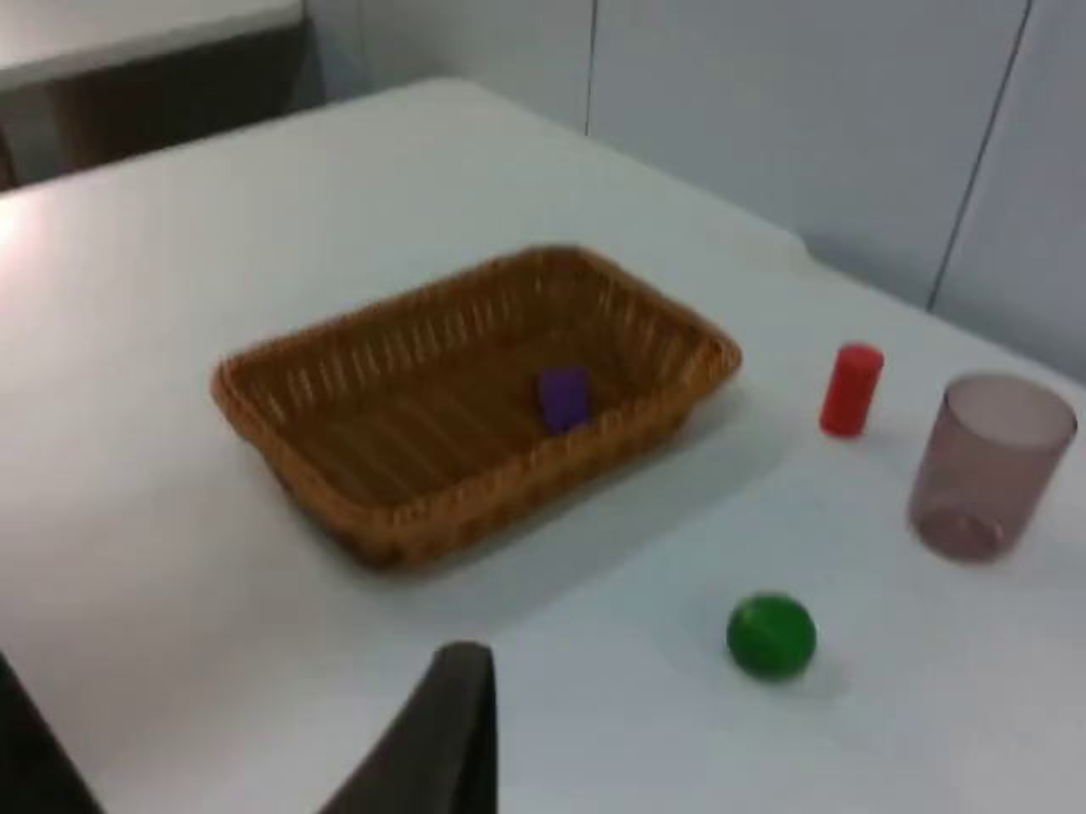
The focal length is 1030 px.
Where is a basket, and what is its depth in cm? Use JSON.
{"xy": [324, 424], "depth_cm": 67.5}
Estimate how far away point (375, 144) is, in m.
1.043
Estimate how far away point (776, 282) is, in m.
0.860
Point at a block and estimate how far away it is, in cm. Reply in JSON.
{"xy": [564, 399], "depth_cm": 67.2}
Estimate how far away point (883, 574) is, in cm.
59.8
